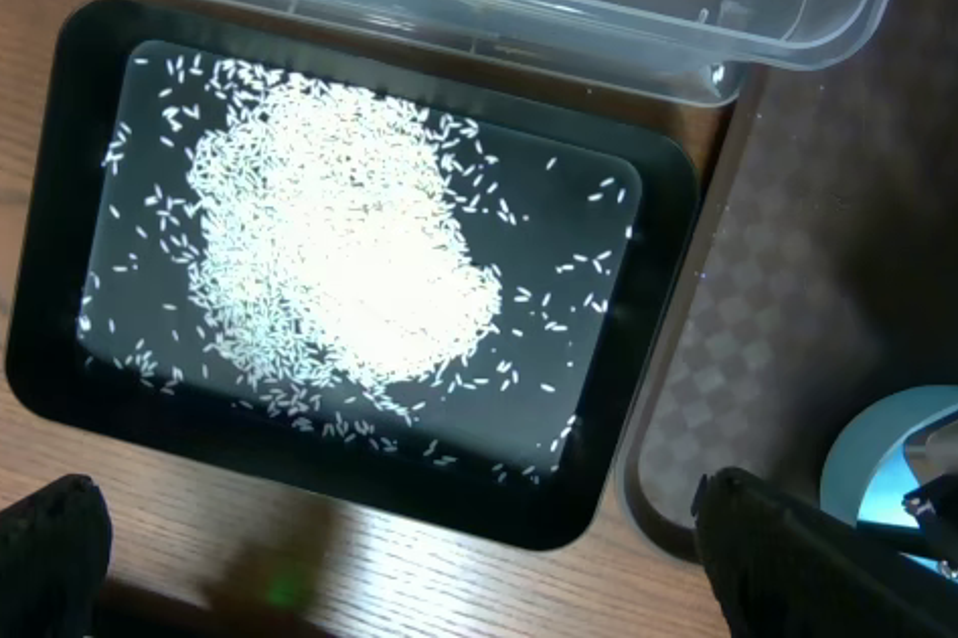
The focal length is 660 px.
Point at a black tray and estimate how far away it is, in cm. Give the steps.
Pixel: (527, 513)
Opposite edges: (33, 191), (646, 355)
Size in pixels = √((646 - 33)² + (355 - 191)²) = 635 px
Actual size ≈ 28.3 cm
Distance = focal length · actual size / size in pixels = 660 · 28.3 / 635 = 29.4 cm
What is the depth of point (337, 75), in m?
0.300
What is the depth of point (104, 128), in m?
0.306
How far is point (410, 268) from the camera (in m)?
0.311
